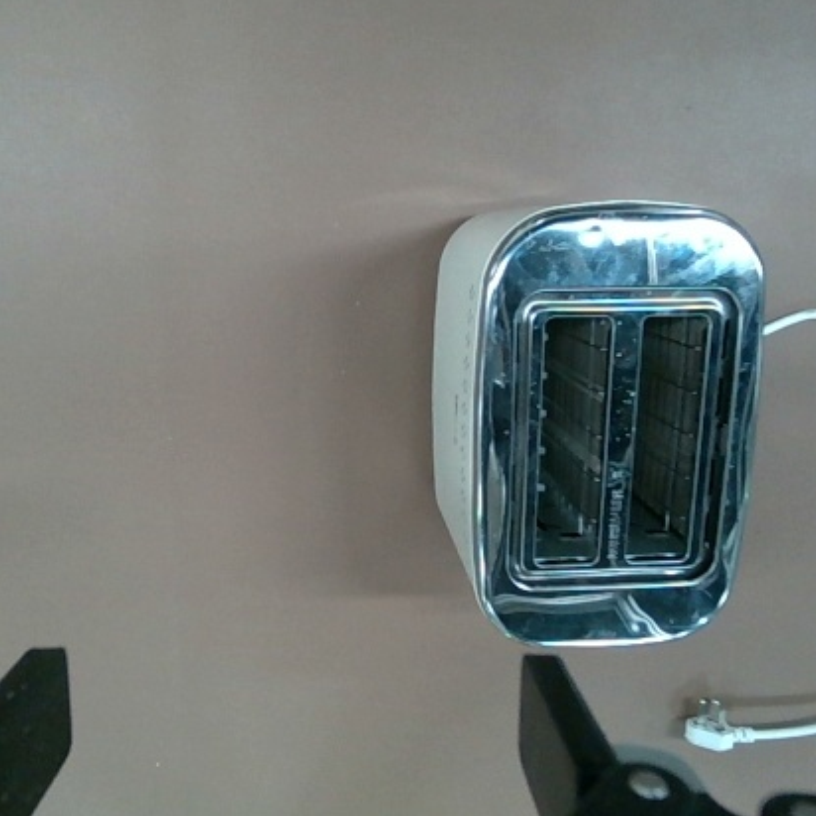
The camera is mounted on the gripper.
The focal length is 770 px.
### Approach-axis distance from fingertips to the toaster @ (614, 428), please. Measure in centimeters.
Still 24.9 cm.

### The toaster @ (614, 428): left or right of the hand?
Right, that's it.

